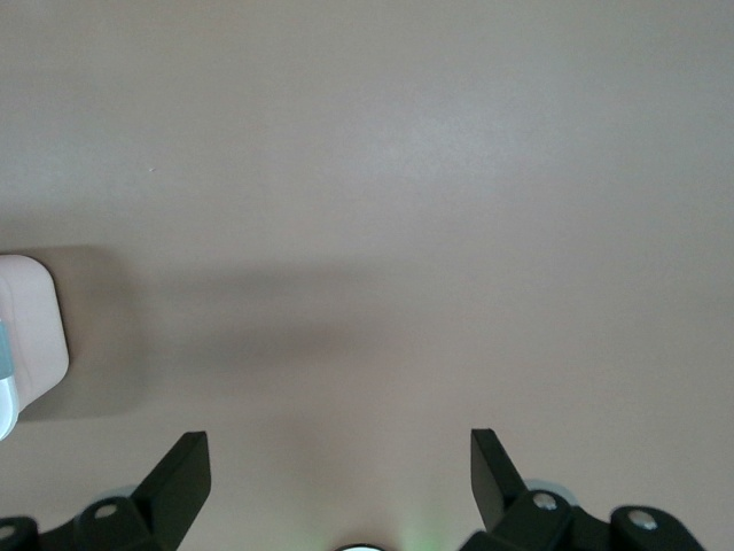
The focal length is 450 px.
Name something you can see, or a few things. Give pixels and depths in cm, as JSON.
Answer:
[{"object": "box", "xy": [30, 332], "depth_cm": 55.5}]

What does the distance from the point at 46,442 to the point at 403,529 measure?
568 millimetres

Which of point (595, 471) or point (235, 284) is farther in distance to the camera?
point (595, 471)

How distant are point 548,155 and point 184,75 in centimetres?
49.4

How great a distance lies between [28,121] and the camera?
59.3 cm

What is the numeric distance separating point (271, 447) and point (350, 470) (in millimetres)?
125

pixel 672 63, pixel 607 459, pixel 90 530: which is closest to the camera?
pixel 90 530

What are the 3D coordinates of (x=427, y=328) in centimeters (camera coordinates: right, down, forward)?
(8.2, 7.3, 63.3)

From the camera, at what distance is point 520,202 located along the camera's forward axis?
600 mm

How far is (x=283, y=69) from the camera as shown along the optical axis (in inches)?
22.65

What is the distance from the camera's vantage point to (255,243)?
61.6cm

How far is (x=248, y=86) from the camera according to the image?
1.903ft

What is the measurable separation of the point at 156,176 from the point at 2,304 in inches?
9.26

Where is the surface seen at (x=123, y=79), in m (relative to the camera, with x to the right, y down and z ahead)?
(-0.326, -0.261, 0.581)

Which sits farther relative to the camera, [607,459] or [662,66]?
[607,459]

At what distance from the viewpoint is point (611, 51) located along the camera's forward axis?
564 mm

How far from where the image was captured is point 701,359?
63.3 centimetres

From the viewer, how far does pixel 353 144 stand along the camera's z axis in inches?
23.23
